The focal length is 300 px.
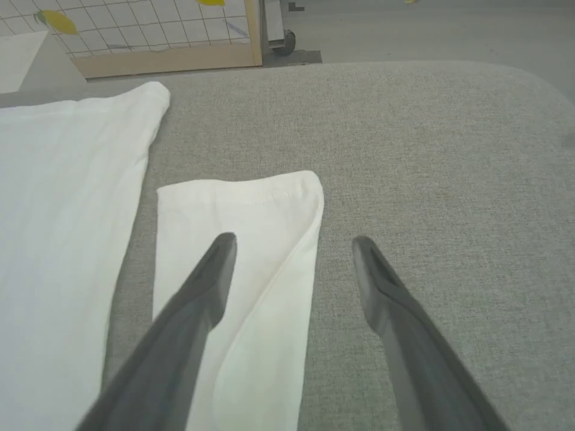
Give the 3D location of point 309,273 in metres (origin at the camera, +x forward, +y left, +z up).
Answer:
(0.169, -0.013, -0.033)

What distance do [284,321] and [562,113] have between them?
28.1 cm

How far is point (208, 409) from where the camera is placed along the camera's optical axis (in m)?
0.142

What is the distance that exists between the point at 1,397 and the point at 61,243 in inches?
3.36

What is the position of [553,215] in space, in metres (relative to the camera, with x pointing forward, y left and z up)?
(0.187, -0.171, 0.000)

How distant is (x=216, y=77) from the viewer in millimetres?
257

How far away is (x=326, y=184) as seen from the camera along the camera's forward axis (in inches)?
7.70

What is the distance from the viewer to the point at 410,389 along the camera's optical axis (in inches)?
2.47

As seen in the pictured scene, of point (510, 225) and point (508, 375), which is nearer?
point (508, 375)

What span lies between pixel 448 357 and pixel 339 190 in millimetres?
138

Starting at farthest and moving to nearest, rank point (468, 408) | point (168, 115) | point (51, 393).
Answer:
point (168, 115) > point (51, 393) > point (468, 408)

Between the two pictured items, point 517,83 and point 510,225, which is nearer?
point 510,225

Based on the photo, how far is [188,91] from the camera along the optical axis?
0.245 meters

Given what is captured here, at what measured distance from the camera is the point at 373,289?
8.5cm

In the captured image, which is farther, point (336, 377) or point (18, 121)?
point (18, 121)

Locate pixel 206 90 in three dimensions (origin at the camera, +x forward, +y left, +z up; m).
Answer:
(0.246, 0.067, 0.105)

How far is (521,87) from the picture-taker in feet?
0.829

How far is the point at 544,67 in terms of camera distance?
72.1cm

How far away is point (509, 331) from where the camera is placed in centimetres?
15.6

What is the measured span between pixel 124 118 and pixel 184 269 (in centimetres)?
13.7

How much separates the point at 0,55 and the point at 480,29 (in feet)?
3.910

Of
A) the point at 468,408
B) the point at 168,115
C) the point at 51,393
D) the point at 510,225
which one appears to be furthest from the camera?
the point at 168,115

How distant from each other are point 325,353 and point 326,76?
0.706 ft
